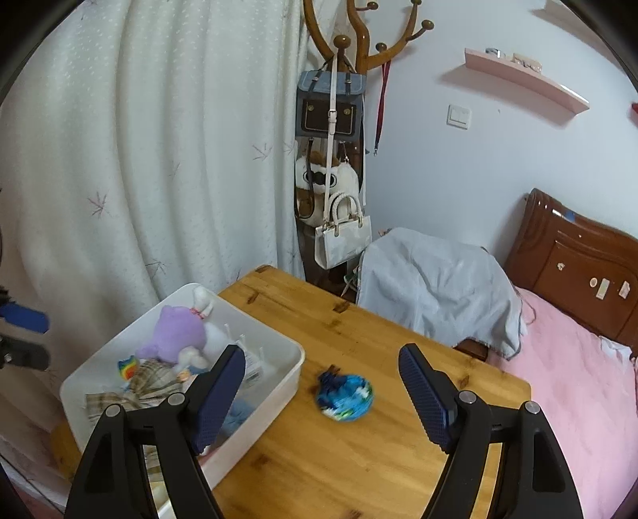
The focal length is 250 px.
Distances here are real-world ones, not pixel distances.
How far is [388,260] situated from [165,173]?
611mm

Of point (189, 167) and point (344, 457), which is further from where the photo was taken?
point (189, 167)

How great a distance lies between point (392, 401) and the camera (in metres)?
0.31

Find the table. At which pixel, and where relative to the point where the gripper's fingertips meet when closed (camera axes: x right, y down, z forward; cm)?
(359, 458), offset (4.7, 19.7, 11.1)

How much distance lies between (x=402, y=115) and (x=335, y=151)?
0.33 metres

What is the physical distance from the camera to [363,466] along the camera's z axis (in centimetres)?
23.2

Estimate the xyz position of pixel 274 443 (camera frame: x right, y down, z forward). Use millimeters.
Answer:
(-58, 218, 254)

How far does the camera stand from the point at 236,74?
0.36m

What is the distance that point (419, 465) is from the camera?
225 mm

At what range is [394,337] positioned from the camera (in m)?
0.41

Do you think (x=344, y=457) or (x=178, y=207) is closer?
(x=344, y=457)

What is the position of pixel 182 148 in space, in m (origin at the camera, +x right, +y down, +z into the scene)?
(-0.247, -0.223, 0.348)

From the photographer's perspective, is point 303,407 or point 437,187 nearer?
point 303,407

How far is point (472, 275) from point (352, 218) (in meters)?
0.42

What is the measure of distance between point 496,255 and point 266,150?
0.89m

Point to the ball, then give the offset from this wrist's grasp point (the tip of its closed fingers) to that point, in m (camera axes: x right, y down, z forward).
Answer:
(344, 397), offset (0.029, 0.119, 0.149)

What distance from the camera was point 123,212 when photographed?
0.32m

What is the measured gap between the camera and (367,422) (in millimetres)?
284

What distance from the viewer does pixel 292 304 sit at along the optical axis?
0.47 meters
